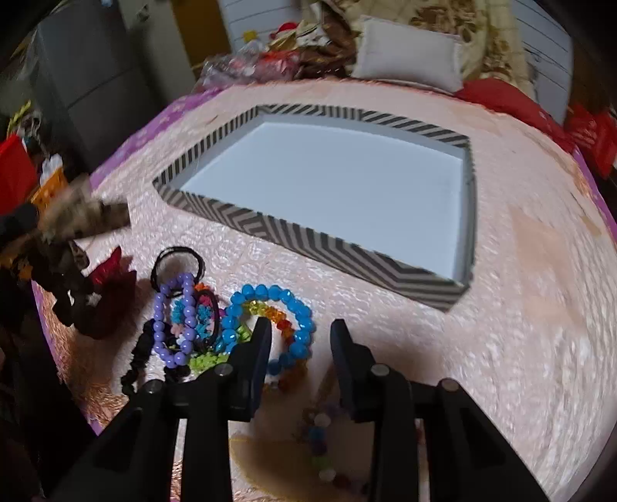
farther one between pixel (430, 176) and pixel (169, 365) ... pixel (430, 176)
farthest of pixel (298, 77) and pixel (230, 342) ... pixel (298, 77)
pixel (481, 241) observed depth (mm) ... 165
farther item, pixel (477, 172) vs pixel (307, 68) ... pixel (307, 68)
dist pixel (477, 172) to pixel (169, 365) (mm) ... 379
